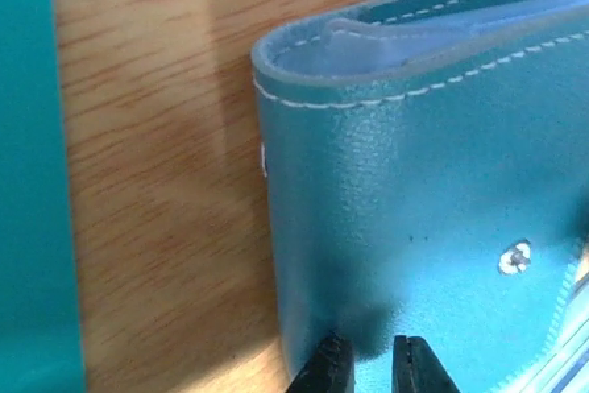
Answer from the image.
If you faced the camera, which of your ears, left or right, would be farther from the teal card @ (17, 352)?
Answer:
left
If someone crossed the teal card @ (17, 352) over to the gripper's opposite side, would it move left or right as seen by the camera?
Answer:
right
